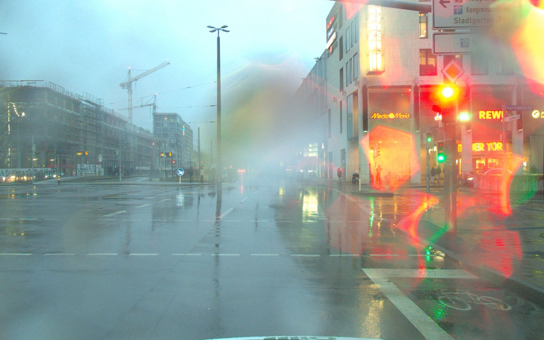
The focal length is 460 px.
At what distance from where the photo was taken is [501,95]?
1915 inches

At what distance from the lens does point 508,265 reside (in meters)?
6.97

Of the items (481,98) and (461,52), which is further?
(481,98)

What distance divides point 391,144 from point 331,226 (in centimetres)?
1224

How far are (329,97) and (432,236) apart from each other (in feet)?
170

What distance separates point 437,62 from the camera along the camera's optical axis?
10.7 metres

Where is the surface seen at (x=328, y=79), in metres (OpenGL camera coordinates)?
(7.05, 11.23, -61.63)

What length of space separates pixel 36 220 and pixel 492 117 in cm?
4372

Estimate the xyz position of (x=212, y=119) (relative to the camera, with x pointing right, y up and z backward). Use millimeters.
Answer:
(-5486, 3919, -39443)

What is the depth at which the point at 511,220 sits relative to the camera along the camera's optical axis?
1232 cm

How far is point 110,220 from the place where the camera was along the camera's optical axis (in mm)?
12603

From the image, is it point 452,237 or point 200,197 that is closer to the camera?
point 452,237

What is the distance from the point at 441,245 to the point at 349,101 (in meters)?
42.5

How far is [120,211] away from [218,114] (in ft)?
103

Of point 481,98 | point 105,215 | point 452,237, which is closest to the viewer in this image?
point 452,237

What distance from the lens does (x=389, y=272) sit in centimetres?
671

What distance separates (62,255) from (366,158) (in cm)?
3975

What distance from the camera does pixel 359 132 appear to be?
150ft

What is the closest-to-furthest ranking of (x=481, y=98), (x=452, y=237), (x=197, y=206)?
(x=452, y=237) → (x=197, y=206) → (x=481, y=98)

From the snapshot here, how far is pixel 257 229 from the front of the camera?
36.9 feet

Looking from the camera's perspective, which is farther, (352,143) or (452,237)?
(352,143)

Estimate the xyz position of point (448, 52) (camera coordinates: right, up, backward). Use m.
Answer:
(3.97, 2.52, -10.57)

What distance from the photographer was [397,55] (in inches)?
430
